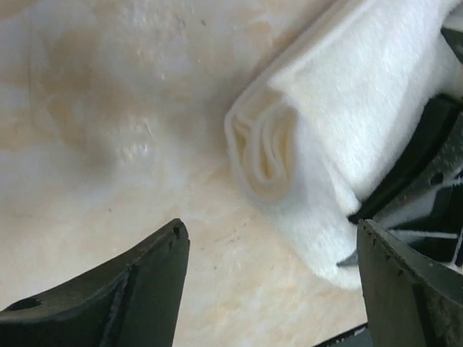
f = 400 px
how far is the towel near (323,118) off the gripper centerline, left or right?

right: 1.0 in

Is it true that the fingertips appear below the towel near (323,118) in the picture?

yes

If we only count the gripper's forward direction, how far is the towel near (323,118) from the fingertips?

2.9 in

